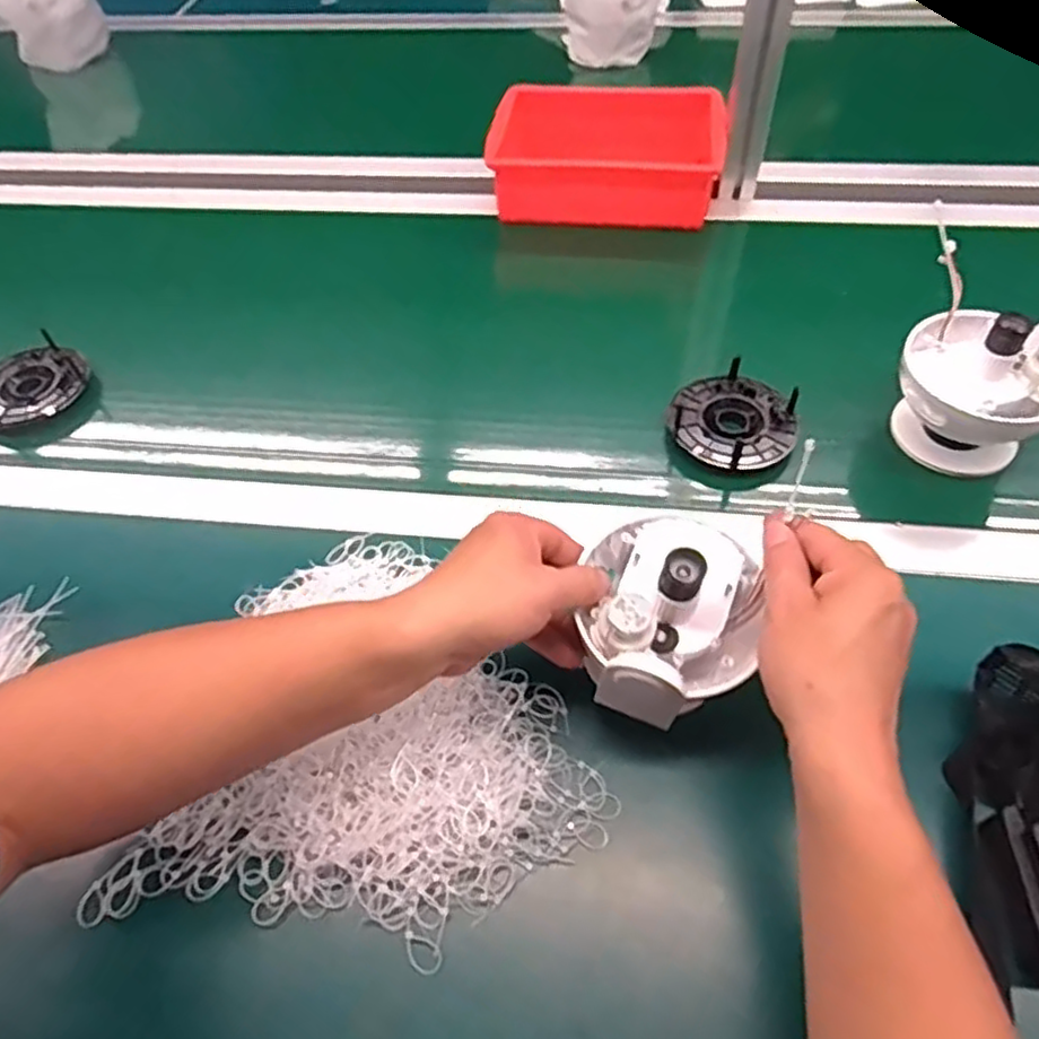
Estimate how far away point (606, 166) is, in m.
0.79
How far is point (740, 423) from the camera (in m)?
0.59
